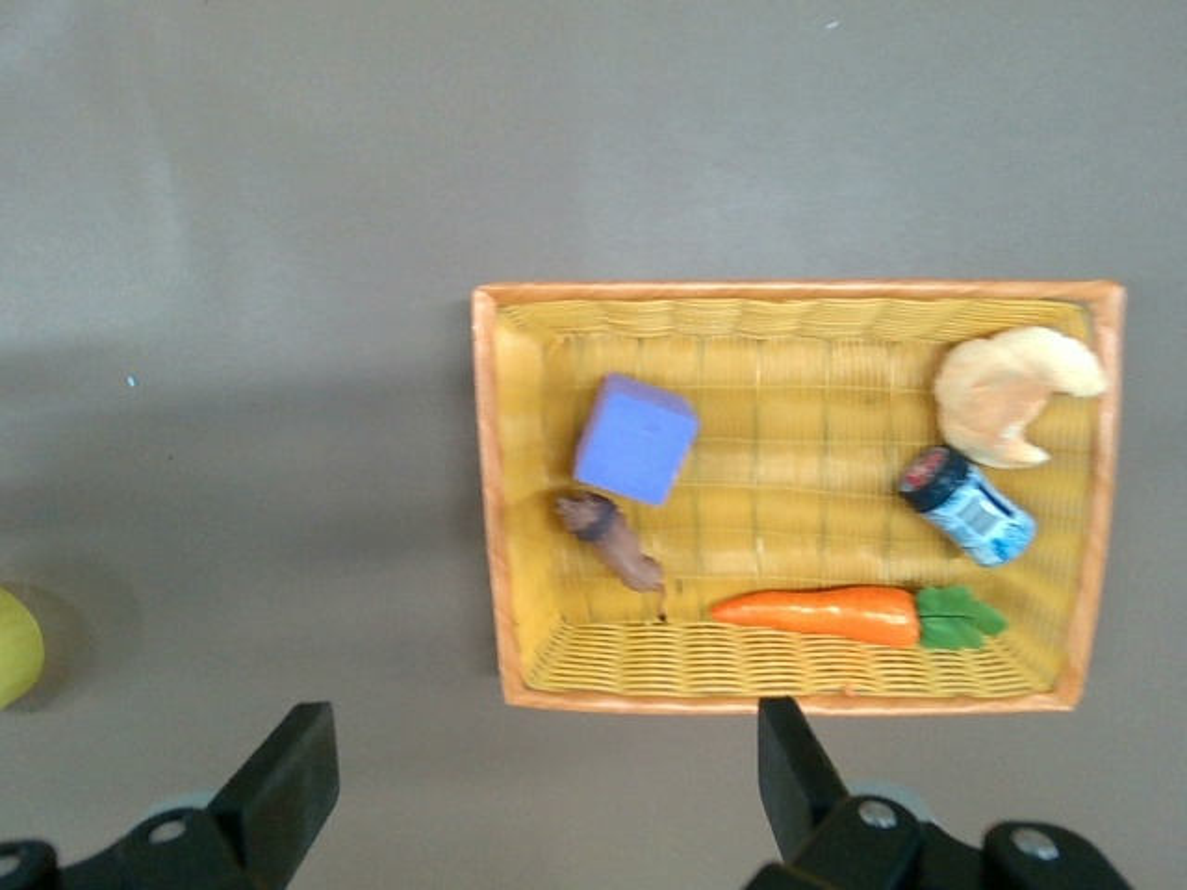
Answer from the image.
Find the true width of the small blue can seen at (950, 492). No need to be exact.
4 cm.

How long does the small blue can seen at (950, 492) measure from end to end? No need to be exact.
9 cm.

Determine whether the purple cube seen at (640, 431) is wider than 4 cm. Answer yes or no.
Yes.

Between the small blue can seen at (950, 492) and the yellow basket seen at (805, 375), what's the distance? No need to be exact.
12 cm.

